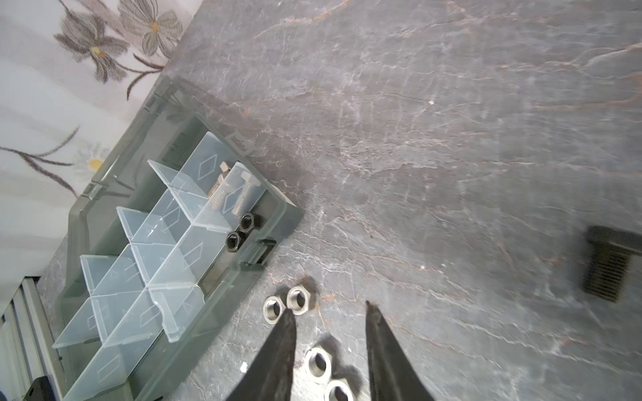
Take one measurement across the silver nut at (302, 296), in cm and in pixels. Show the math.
Physical span ≈ 2.6 cm
Edge pixels: (287, 306), (311, 292)
Span in the image = √((311 - 287)² + (306 - 292)²) = 28 px
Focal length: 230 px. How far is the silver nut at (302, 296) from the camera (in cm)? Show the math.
Distance = focal length · physical span / span in the image = 230 · 2.6 / 28 = 21.4 cm
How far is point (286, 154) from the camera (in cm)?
27.4
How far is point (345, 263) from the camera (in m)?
0.21
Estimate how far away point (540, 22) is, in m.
0.20
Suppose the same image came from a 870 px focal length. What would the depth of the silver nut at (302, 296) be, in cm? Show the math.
Distance = focal length · physical span / span in the image = 870 · 2.6 / 28 = 80.8 cm
